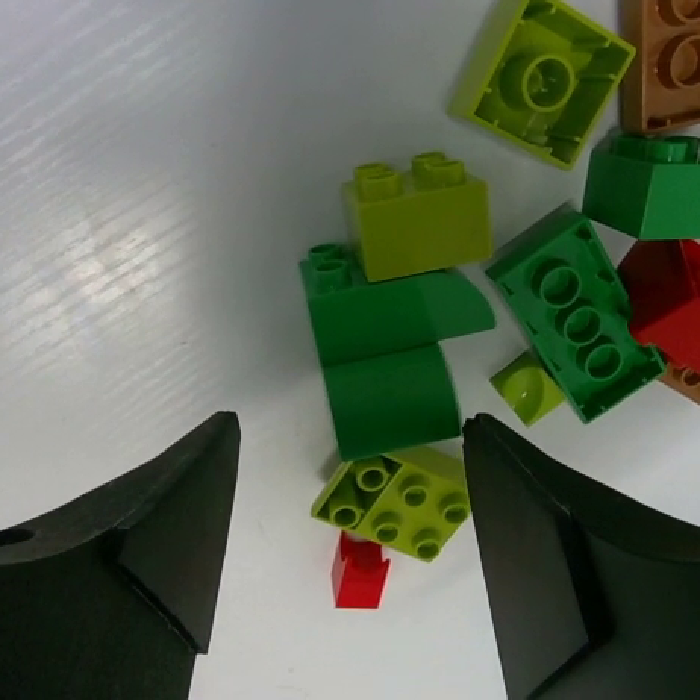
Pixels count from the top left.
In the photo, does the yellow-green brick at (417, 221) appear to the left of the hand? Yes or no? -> No
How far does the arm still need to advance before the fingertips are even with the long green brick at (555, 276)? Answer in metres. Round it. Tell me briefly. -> 0.05 m forward.
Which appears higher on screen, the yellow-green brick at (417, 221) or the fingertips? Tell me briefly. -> The yellow-green brick at (417, 221) is higher in the camera image.
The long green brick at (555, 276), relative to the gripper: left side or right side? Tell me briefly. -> Going by the photo, right.
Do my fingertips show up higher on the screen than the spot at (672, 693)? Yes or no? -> Yes.
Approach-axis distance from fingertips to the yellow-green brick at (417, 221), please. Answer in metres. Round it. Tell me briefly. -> Roughly 0.03 m ahead of the tips.
